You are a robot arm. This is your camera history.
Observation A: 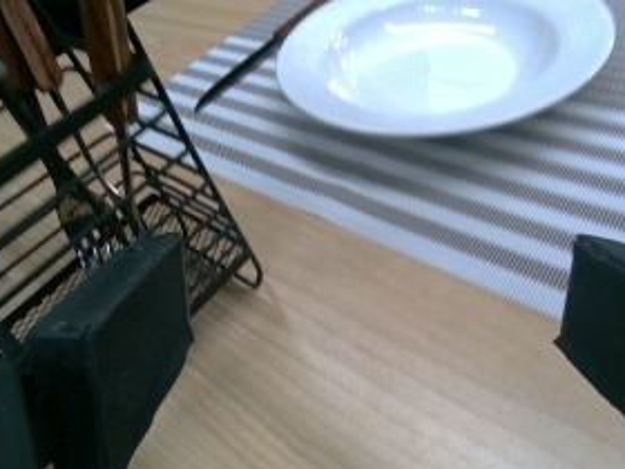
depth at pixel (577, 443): 168 millimetres
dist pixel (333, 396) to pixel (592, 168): 178 millimetres
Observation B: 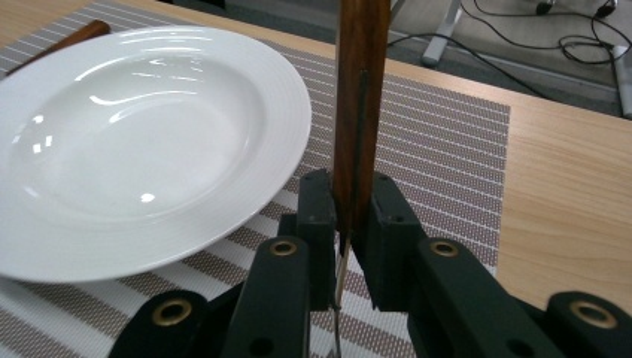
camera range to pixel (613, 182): 214 millimetres
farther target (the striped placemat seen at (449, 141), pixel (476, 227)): the striped placemat seen at (449, 141)
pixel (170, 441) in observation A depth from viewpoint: 207 millimetres
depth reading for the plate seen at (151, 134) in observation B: 226 millimetres
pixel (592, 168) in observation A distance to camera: 248 millimetres
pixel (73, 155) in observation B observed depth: 212 millimetres
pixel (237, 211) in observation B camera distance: 161 millimetres
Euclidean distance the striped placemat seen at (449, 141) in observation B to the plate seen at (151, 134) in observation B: 212 millimetres
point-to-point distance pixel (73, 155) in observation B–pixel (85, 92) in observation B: 53 millimetres
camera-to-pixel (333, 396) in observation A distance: 202 millimetres
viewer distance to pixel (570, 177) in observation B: 217 millimetres
